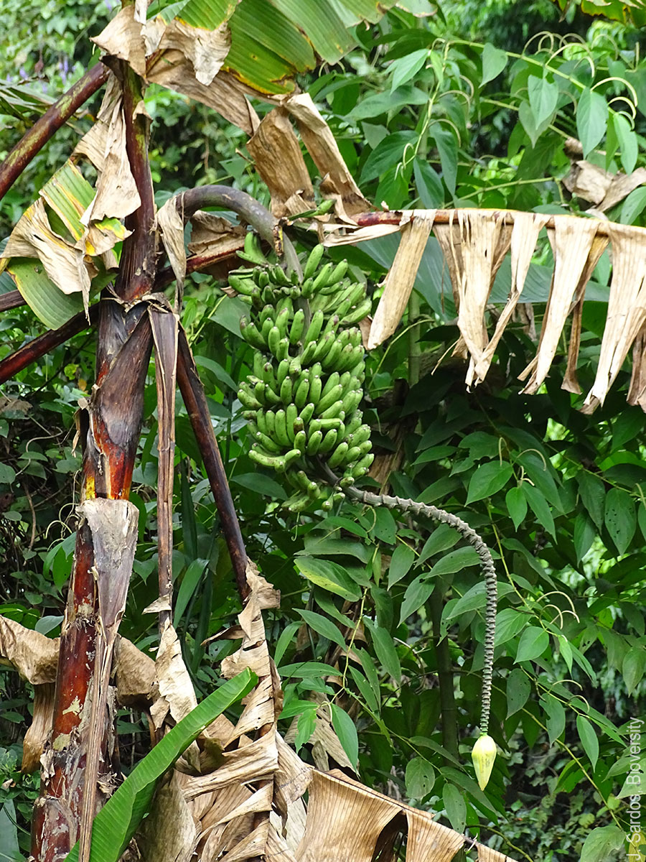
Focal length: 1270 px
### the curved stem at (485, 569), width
~0.03 m

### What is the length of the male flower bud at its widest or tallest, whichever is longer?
~0.14 m

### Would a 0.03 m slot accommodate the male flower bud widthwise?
no

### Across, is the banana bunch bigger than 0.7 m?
no

